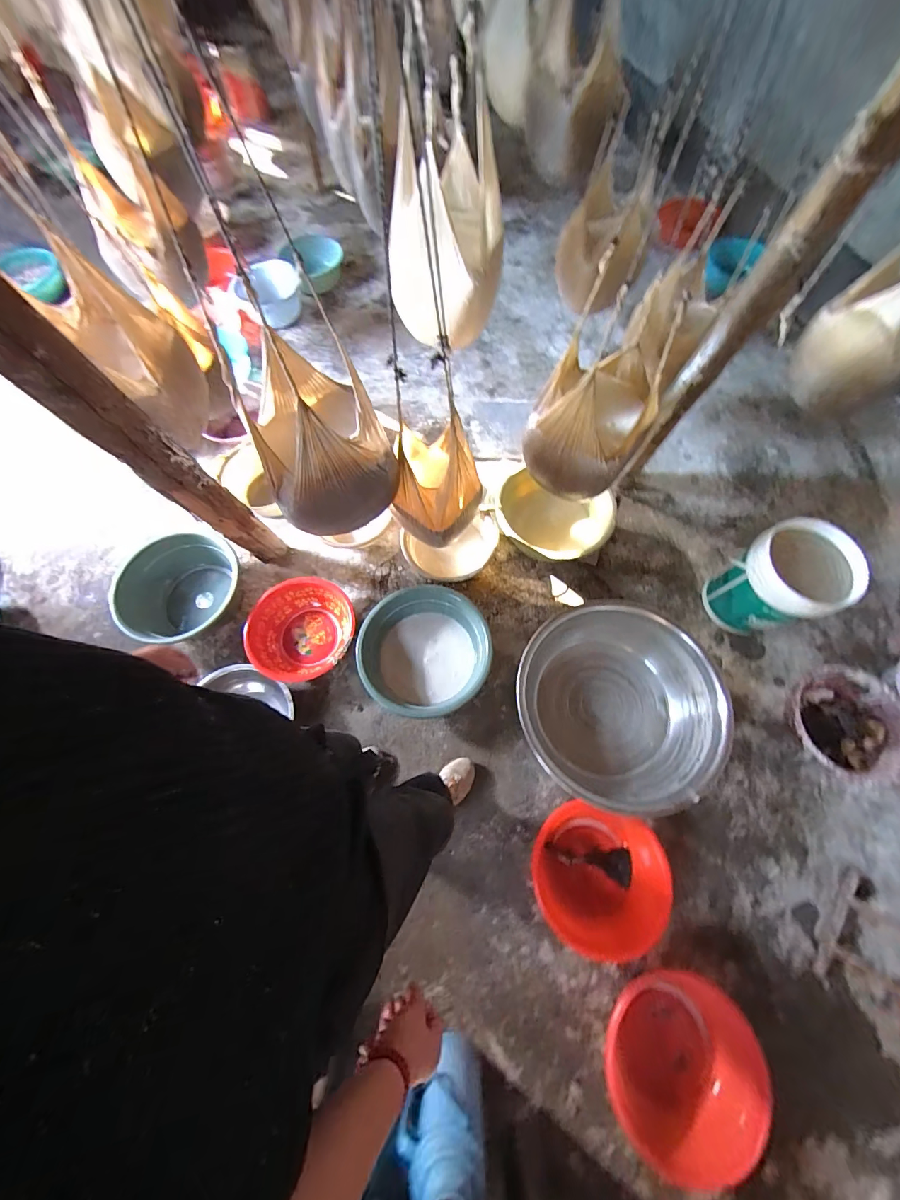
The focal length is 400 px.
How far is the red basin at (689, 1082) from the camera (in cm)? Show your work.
Edge pixels: (690, 972), (690, 1192)
True size ≈ 55.7 cm
Apparent size = 1192 − 972 = 220 px
Distance from the camera = focal length × true size / apparent size = 400 × 55.7 / 220 = 101.3 cm
